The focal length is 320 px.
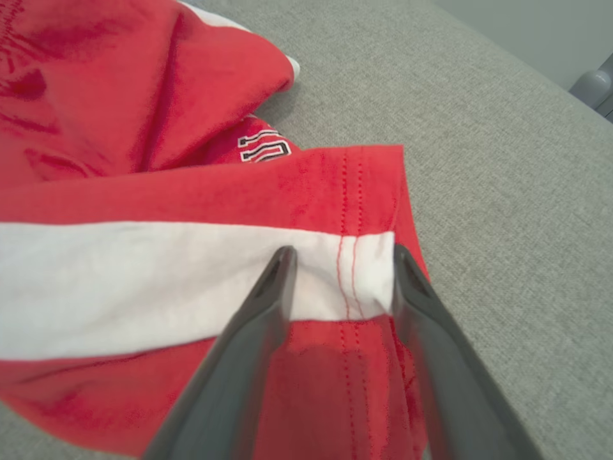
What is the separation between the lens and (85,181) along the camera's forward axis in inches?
4.11

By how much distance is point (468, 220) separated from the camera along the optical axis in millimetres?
137

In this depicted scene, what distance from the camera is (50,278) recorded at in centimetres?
9.6

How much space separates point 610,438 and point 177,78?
22.1 centimetres

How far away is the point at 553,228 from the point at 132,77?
0.195 m

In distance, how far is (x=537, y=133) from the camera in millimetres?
167

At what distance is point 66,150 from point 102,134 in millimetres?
17

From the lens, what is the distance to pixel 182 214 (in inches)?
4.13

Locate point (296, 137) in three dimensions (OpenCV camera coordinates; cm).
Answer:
(-0.4, -4.5, 15.5)

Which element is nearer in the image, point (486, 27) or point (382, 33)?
point (382, 33)

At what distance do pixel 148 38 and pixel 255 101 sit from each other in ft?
0.162

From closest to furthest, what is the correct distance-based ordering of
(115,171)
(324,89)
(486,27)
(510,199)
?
(115,171) < (510,199) < (324,89) < (486,27)

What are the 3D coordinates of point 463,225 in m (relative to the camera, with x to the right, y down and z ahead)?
(0.070, -0.002, 0.135)

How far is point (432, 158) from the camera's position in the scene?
15.3 centimetres

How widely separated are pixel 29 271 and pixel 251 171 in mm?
72

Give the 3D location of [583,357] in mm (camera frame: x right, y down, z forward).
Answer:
(109, 50, 113)

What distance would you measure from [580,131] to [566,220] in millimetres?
78

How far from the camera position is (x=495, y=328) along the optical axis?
0.384 feet

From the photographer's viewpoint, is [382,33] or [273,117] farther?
[382,33]

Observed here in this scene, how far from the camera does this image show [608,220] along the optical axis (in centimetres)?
14.3

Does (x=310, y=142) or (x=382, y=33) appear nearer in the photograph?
(x=310, y=142)

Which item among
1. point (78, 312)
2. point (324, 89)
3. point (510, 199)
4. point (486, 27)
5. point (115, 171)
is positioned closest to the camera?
point (78, 312)

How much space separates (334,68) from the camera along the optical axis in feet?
0.588
